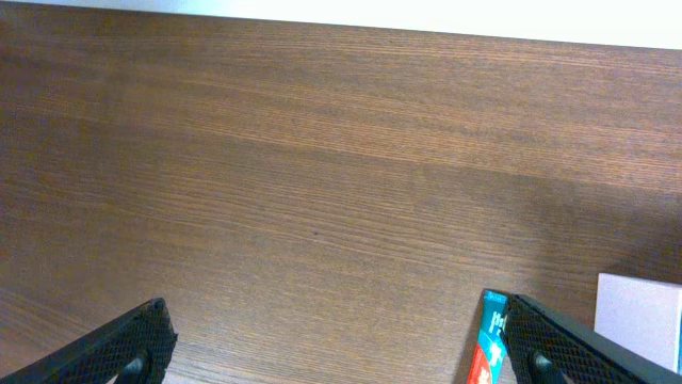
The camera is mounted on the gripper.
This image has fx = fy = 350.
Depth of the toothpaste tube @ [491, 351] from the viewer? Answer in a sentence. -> Judging by eye, the toothpaste tube @ [491, 351] is 12.7 in from the camera.
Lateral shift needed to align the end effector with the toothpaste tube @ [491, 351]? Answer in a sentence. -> For the fingers to line up with the toothpaste tube @ [491, 351], the hand should shift 5.5 in to the right.
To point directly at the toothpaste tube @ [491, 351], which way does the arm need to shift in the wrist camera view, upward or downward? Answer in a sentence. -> To point straight at the toothpaste tube @ [491, 351], the robot's hand shifts in its camera picture down.
